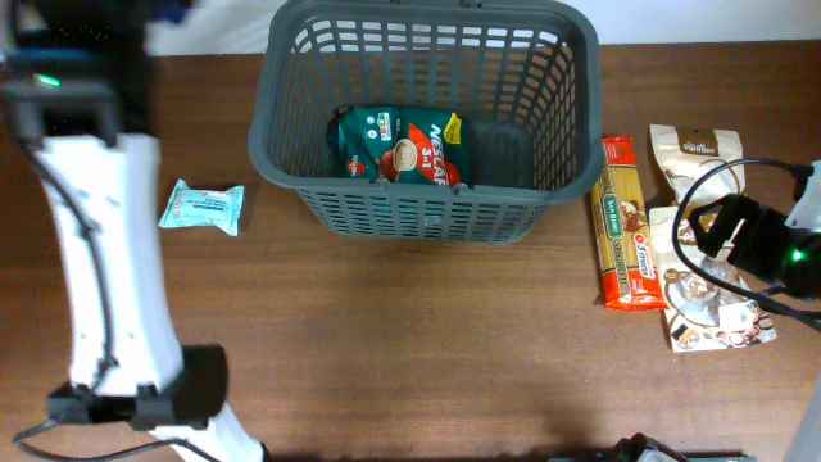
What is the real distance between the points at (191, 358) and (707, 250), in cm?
50.4
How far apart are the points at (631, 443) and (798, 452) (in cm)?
31.1
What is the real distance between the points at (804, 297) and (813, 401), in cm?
19.7
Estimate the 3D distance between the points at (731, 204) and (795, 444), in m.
0.24
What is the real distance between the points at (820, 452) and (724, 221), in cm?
24.8
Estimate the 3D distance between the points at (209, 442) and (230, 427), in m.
0.05
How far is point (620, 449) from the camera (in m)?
0.72
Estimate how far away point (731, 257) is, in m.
0.58
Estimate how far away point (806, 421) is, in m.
0.43
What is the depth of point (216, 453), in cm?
57.3
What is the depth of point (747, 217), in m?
0.58
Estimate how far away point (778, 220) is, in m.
0.57
